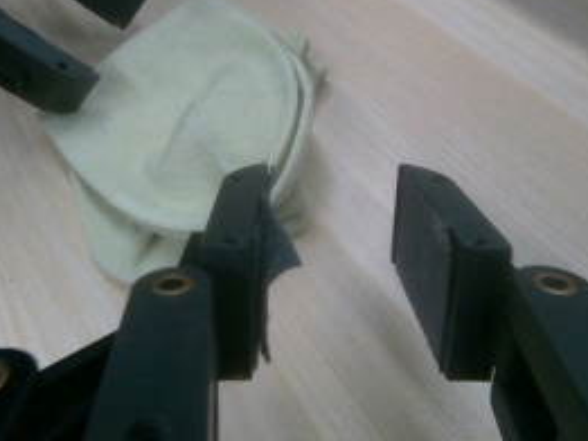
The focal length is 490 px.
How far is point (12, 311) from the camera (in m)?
0.152
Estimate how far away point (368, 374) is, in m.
0.125
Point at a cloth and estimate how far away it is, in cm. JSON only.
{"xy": [197, 109], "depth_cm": 15.9}
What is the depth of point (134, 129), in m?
0.166
